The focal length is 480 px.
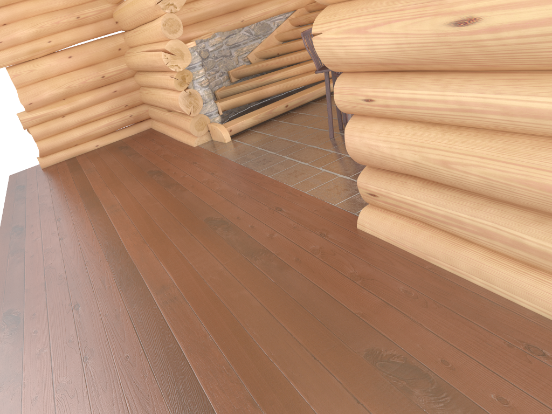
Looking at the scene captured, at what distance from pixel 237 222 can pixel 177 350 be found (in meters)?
1.71

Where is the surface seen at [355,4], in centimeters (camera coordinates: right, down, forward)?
(49, -124, 293)

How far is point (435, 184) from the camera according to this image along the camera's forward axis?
9.93ft

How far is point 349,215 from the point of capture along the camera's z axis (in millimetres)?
3992

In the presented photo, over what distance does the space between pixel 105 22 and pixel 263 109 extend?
4085 mm

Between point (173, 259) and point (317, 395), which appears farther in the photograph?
point (173, 259)

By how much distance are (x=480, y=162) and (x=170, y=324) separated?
2215 millimetres

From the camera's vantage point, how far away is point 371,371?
2.40 m

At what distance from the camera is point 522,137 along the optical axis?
2284 millimetres

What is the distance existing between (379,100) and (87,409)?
2.52 metres

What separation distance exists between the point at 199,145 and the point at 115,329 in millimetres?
4602

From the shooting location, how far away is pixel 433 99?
2.58 m

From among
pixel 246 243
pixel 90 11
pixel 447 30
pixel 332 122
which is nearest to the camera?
pixel 447 30

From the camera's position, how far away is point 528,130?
2.18 meters

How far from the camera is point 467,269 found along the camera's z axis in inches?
110

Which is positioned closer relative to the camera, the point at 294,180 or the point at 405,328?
the point at 405,328

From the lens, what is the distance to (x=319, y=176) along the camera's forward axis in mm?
4992

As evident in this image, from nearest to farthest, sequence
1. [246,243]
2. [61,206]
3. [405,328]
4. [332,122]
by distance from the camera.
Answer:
[405,328]
[246,243]
[332,122]
[61,206]

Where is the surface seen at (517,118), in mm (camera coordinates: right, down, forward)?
(1092, -401, 2160)

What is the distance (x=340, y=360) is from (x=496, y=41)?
1.70 m

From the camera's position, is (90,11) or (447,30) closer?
(447,30)

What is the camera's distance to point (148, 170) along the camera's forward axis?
23.4 feet

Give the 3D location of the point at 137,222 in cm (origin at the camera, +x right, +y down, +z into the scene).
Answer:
(-152, 17, 525)
